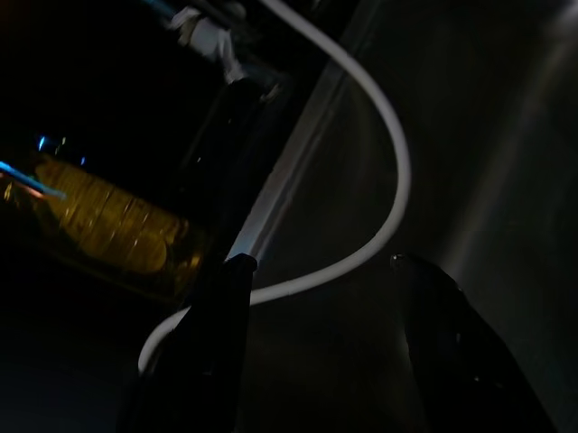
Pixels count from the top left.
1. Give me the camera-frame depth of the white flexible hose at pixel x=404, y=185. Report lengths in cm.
32.8 cm, roughly.
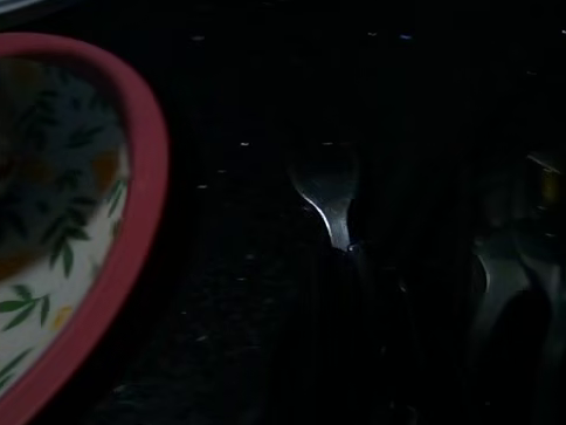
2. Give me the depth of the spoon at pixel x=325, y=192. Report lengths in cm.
14.8 cm, roughly.
